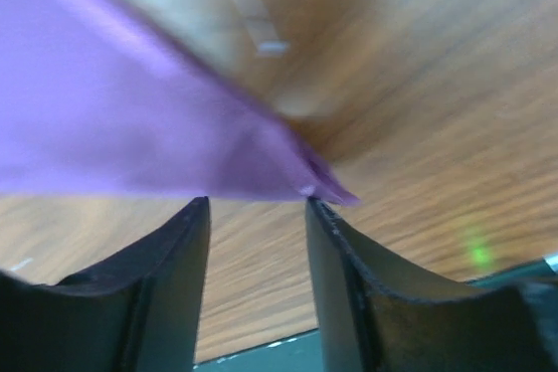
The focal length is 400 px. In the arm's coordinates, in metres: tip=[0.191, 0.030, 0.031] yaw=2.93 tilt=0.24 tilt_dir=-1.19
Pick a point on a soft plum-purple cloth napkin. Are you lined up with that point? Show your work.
Soft plum-purple cloth napkin: at (63, 96)
Spot straight below the gripper: (261, 182)
Offset right in the picture ≈ -0.072 m
Offset up in the picture ≈ 0.036 m
Picture right, in the arm's axes = (cos(yaw), sin(yaw)) = (cos(2.93), sin(2.93)) = (-0.978, 0.210)
Picture up, in the arm's axes = (-sin(yaw), cos(yaw)) = (-0.210, -0.978)
Move = offset right × picture right + offset up × picture up = -0.072 × (-0.978, 0.210) + 0.036 × (-0.210, -0.978) = (0.063, -0.050) m
Goal = tip + move = (0.191, 0.030) + (0.063, -0.050) = (0.254, -0.020) m
Distance to move = √(0.063² + (-0.050)²) = 0.080 m
Lined up (within 0.02 m)? 0.080 ≥ 0.02, so no
